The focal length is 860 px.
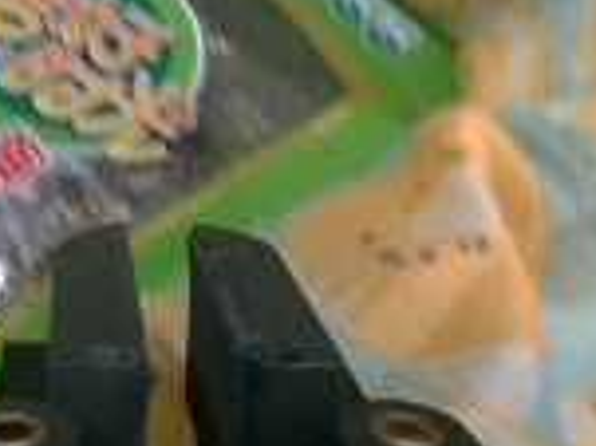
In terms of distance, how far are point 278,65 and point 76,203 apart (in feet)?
0.157

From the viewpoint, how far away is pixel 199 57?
0.519 ft

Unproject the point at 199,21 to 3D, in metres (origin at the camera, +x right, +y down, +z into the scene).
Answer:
(-0.019, -0.038, 0.162)

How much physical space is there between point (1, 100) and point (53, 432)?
9.0 cm

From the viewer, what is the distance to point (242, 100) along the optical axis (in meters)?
0.156

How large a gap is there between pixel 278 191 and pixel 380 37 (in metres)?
0.040

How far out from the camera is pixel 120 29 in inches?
6.18

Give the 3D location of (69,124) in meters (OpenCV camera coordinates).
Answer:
(-0.039, -0.017, 0.144)

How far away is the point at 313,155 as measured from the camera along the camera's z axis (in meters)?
0.154

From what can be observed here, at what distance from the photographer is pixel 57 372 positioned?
0.072 meters

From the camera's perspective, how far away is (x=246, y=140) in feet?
0.498

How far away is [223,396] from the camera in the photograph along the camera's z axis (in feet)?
0.267

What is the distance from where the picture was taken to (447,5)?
0.169 meters

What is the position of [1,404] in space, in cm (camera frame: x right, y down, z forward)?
(-2.5, 1.5, 6.9)

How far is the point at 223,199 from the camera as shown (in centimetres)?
14.4
